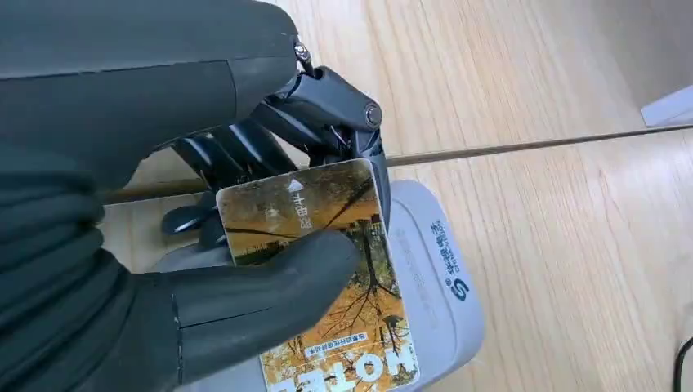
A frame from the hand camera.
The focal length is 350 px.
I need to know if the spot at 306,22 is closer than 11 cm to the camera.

no

